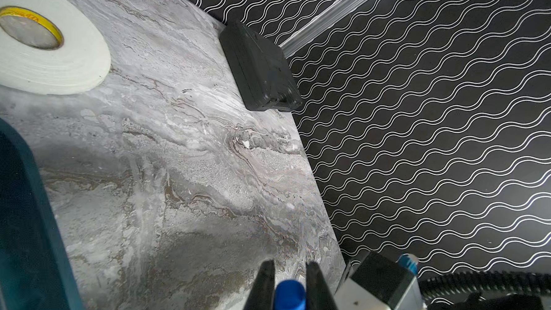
fingertip-to-blue cap near (288, 298) distance - 0.024 m
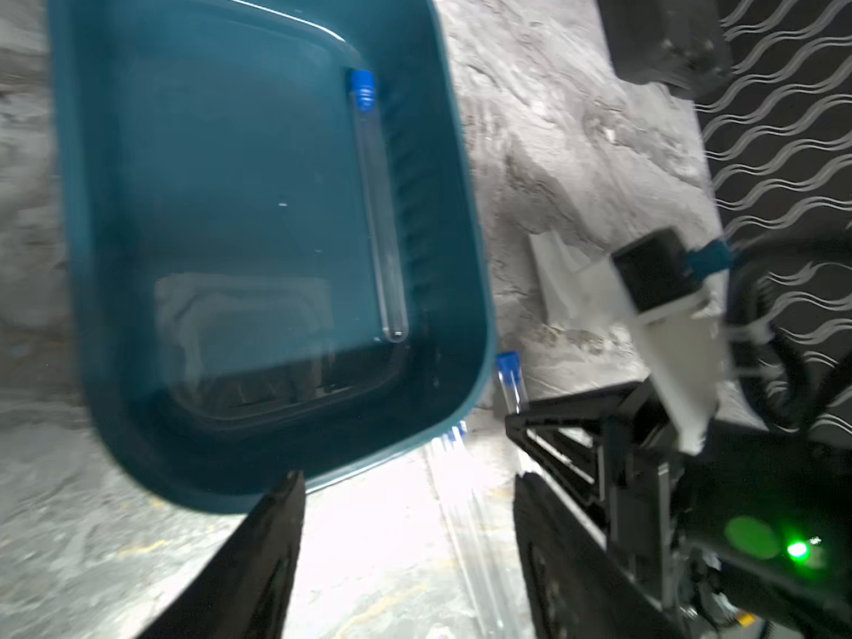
fingertip-to-teal tray near (464, 201) distance - 0.145 m
